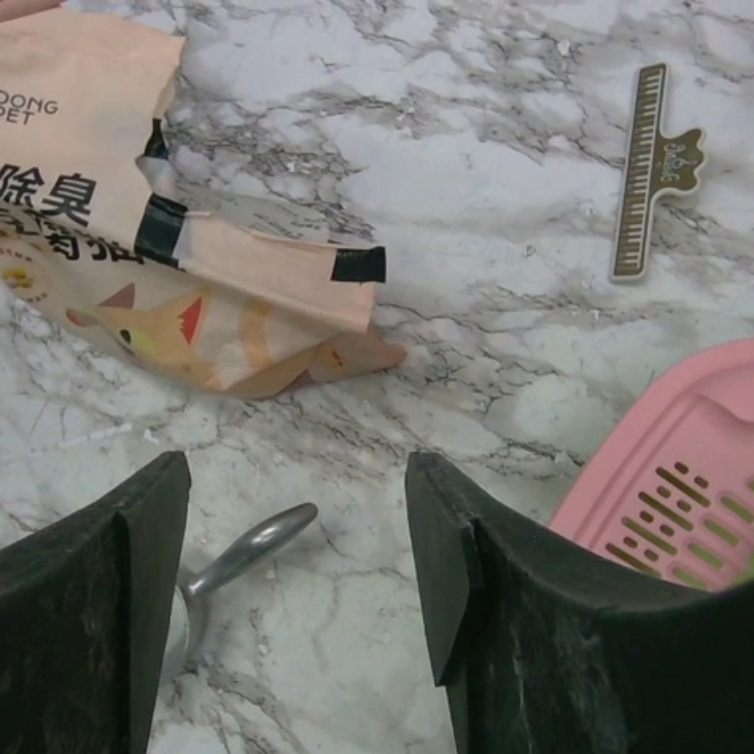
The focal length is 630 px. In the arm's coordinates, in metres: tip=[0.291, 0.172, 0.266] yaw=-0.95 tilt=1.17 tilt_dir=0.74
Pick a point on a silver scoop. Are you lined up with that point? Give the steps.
Silver scoop: pixel (275, 532)
Spot straight below the gripper: (423, 521)
Offset right in the picture ≈ -0.078 m
Offset up in the picture ≈ -0.007 m
Picture right, in the arm's axes = (cos(yaw), sin(yaw)) = (cos(-0.95), sin(-0.95)) = (0.582, -0.813)
Picture up, in the arm's axes = (-sin(yaw), cos(yaw)) = (0.813, 0.582)
Move = offset right × picture right + offset up × picture up = -0.078 × (0.582, -0.813) + (-0.007) × (0.813, 0.582) = (-0.051, 0.059) m
New position = tip + move = (0.291, 0.172) + (-0.051, 0.059) = (0.240, 0.231) m
Distance to move = √((-0.051)² + 0.059²) = 0.078 m
Lined up (within 0.02 m)? 0.078 ≥ 0.02, so no
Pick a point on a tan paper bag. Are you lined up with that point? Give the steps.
Tan paper bag: pixel (233, 295)
Spot straight below the gripper: (423, 521)
Offset right in the picture ≈ -0.069 m
Offset up in the picture ≈ 0.100 m
Picture right, in the arm's axes = (cos(yaw), sin(yaw)) = (cos(-0.95), sin(-0.95)) = (0.582, -0.813)
Picture up, in the arm's axes = (-sin(yaw), cos(yaw)) = (0.813, 0.582)
Move = offset right × picture right + offset up × picture up = -0.069 × (0.582, -0.813) + 0.100 × (0.813, 0.582) = (0.041, 0.114) m
New position = tip + move = (0.291, 0.172) + (0.041, 0.114) = (0.332, 0.286) m
Distance to move = √(0.041² + 0.114²) = 0.121 m
Lined up (within 0.02 m)? 0.121 ≥ 0.02, so no
